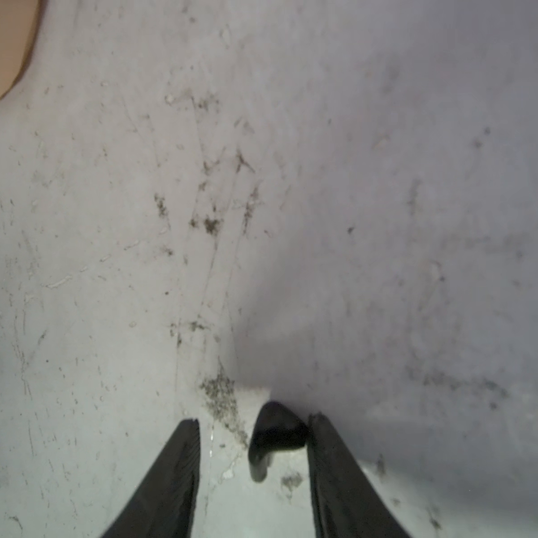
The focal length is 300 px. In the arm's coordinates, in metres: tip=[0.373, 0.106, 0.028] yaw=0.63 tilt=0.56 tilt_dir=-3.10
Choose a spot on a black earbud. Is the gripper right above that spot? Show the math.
Black earbud: at (280, 432)
Going straight down, the gripper lands at: (259, 414)
Error right in the picture ≈ 0.008 m
Error up in the picture ≈ -0.002 m
Picture right, in the arm's axes = (cos(yaw), sin(yaw)) = (cos(0.63), sin(0.63)) = (0.808, 0.589)
Picture up, in the arm's axes = (-sin(yaw), cos(yaw)) = (-0.589, 0.808)
Move = error right · picture right + error up · picture up = 0.008 · (0.808, 0.589) + (-0.002) · (-0.589, 0.808) = (0.008, 0.003) m
Goal = tip + move = (0.373, 0.106) + (0.008, 0.003) = (0.381, 0.109) m
Length of the move = √(0.008² + 0.003²) = 0.009 m
Lined up (within 0.02 m)? 0.009 < 0.02, so yes
